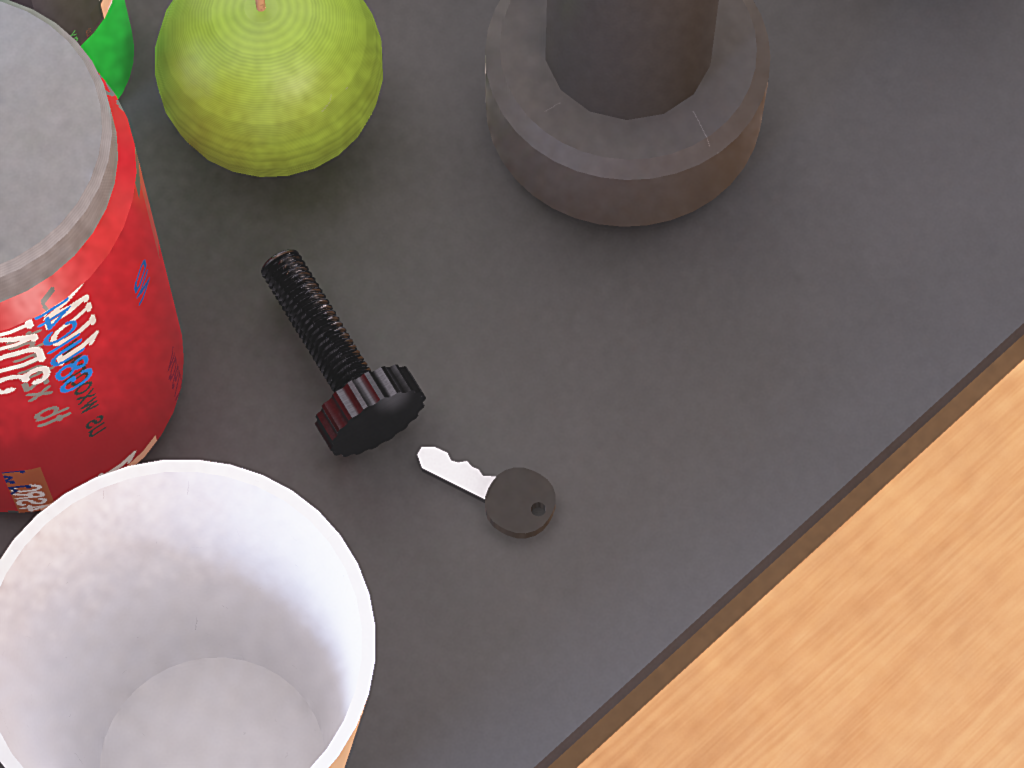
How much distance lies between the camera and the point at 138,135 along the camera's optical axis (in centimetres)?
78.8

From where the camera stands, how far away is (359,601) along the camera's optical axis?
2.062 feet

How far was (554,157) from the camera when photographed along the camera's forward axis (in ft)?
2.457

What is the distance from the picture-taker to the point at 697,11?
0.713 meters

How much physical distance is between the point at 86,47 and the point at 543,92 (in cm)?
12.4

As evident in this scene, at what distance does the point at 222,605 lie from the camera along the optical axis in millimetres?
696

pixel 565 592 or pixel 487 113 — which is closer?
pixel 565 592

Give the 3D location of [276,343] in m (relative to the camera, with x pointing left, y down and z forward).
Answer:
(0.064, -0.011, 0.761)

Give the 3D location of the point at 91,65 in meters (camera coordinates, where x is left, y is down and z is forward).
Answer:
(0.097, -0.073, 0.645)

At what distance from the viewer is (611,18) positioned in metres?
0.706

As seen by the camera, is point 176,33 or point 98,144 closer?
point 98,144

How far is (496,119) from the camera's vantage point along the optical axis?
2.512 ft

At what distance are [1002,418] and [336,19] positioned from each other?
29.39 inches

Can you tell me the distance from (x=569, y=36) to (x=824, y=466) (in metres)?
0.133

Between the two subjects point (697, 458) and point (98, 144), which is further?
point (697, 458)

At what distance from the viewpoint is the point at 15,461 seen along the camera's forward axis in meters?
0.704

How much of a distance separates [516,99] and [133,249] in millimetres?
135
